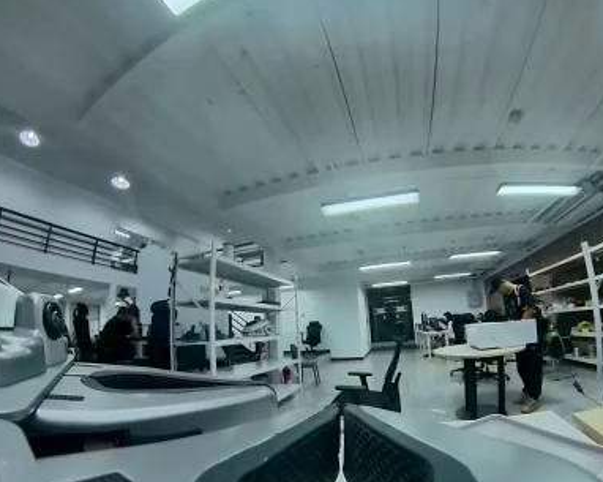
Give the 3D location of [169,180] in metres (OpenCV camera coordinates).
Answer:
(-1.648, -0.784, 2.928)

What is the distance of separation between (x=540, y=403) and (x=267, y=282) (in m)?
3.95

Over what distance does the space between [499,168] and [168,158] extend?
3633 mm

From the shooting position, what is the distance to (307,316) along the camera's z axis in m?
6.48

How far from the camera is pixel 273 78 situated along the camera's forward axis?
1.75m

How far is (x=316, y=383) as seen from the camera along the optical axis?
3894 mm

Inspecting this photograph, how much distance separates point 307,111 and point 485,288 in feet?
19.85

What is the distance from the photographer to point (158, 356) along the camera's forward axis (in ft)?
7.45

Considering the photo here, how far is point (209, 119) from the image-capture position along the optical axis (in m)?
2.11

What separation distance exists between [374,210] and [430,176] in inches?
52.14

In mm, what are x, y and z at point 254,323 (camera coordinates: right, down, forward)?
(-671, 1114, 3184)

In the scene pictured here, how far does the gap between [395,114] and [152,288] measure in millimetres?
7998

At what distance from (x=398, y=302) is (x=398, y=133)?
4782 mm

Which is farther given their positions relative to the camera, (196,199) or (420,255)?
(420,255)

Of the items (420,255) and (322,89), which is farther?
(420,255)

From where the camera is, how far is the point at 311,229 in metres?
4.51

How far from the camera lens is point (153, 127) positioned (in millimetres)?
2101

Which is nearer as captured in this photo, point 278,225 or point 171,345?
point 171,345

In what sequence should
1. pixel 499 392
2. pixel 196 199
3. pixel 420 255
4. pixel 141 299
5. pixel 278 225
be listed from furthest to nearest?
pixel 141 299
pixel 420 255
pixel 278 225
pixel 196 199
pixel 499 392

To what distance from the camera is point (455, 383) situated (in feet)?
9.21

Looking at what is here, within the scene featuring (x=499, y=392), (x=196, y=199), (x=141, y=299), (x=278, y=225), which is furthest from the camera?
(x=141, y=299)

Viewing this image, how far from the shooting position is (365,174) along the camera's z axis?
262.1 cm

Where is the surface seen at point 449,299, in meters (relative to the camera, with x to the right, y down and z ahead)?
(3.795, 1.406, 5.259)
